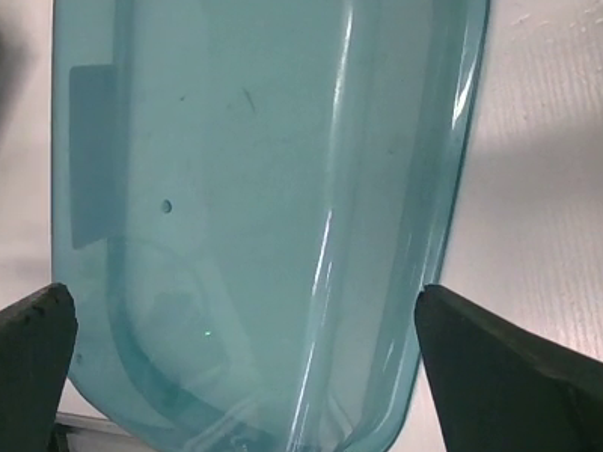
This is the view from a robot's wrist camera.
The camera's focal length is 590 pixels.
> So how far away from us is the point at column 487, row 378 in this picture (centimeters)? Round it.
about 11 centimeters
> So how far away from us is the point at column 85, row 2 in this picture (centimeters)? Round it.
about 31 centimeters
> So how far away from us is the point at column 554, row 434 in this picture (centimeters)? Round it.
about 9 centimeters
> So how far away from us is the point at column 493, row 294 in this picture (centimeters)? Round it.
about 31 centimeters
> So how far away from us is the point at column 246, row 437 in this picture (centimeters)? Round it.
about 30 centimeters
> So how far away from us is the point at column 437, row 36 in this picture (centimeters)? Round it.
about 28 centimeters
